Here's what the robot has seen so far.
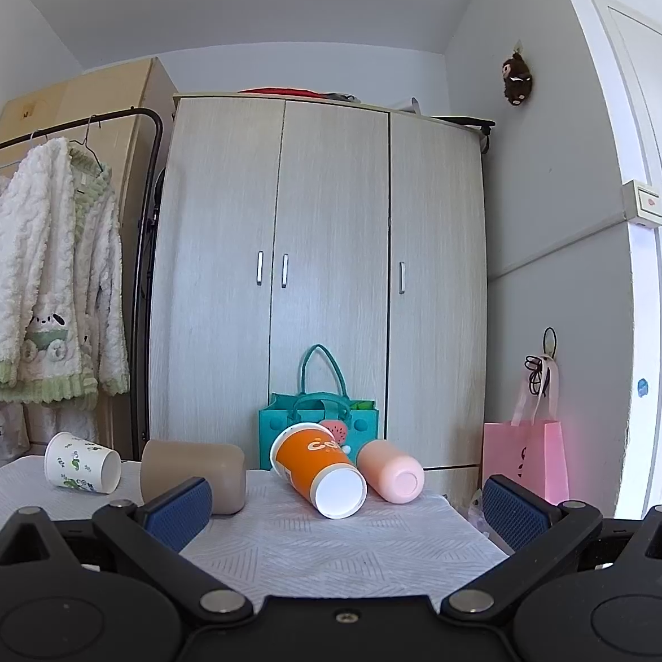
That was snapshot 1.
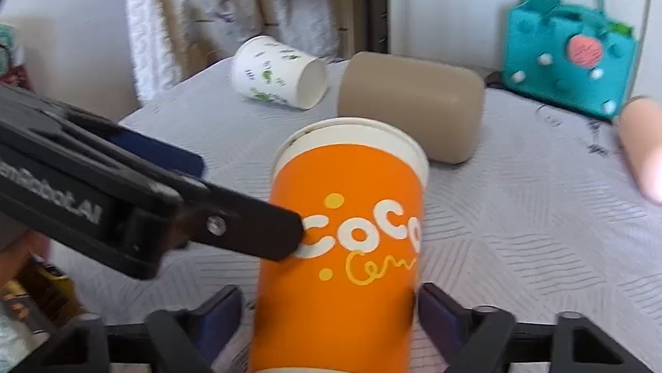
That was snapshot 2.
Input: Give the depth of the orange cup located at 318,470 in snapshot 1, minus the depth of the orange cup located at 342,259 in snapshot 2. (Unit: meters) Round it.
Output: 0.31
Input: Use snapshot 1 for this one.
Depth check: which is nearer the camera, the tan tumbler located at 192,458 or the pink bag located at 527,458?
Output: tan tumbler
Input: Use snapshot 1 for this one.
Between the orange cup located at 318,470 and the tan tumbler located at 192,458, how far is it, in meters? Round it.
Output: 0.13
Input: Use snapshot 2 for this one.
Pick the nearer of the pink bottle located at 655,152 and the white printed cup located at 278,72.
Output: pink bottle
